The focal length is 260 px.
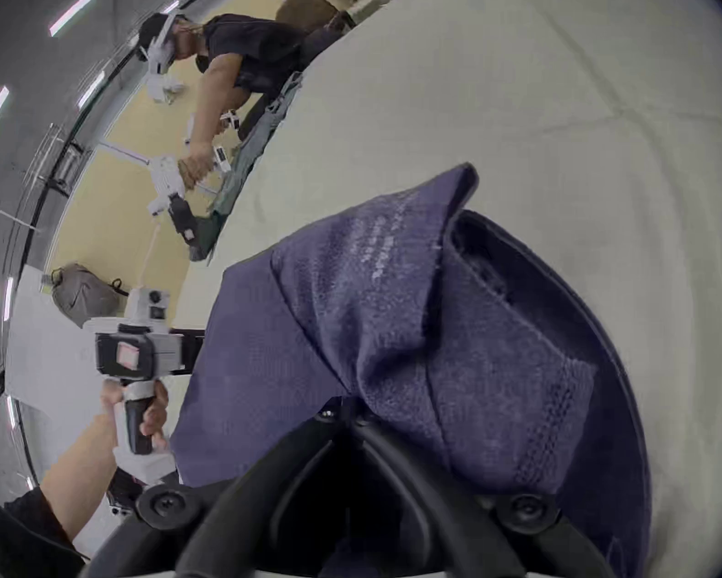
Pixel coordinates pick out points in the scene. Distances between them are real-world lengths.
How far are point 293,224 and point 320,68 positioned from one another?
554 mm

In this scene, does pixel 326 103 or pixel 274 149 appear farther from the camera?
pixel 274 149

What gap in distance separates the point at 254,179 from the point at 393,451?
1.817 ft

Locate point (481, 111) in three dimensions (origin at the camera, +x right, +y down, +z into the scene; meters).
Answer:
(0.072, -0.103, 0.119)

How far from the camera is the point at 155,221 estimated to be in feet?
3.977

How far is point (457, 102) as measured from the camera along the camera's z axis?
13.5 centimetres

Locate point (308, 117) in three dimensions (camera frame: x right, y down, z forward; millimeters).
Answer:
(-84, -283, 364)

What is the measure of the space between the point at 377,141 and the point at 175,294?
1625 millimetres

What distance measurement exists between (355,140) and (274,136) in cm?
43.0

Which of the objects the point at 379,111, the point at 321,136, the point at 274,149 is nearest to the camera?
the point at 379,111

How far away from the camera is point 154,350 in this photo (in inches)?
6.44

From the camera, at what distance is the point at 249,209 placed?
41.6 centimetres

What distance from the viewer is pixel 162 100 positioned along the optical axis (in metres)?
1.055

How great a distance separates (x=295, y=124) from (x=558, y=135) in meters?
0.453

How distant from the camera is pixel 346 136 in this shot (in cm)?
22.5

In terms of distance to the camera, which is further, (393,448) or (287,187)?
(287,187)

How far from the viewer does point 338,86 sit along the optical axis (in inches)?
12.48

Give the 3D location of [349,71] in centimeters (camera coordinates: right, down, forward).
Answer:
(-1.5, -33.9, 31.3)

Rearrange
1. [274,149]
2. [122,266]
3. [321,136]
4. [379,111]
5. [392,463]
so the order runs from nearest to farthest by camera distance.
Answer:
[392,463]
[379,111]
[321,136]
[274,149]
[122,266]

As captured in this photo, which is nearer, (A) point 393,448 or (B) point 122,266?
(A) point 393,448

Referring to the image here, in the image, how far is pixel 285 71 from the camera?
768mm

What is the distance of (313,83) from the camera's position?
0.468 meters

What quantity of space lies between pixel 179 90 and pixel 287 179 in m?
1.803
